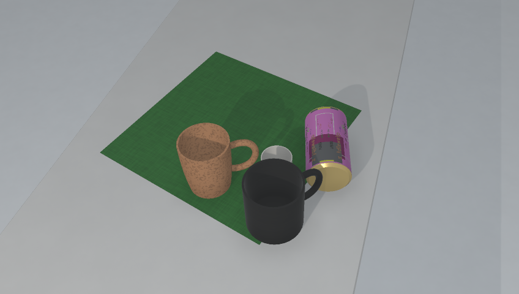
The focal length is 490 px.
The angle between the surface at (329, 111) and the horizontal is 6°.
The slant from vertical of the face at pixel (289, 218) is 0°.
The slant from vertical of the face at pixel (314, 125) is 54°.
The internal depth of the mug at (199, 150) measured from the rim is 3 inches.
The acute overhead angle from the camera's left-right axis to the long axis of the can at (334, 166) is 87°.
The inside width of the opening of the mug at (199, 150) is 3 inches.
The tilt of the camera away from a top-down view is 42°.
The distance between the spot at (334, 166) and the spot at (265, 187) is 4 inches.
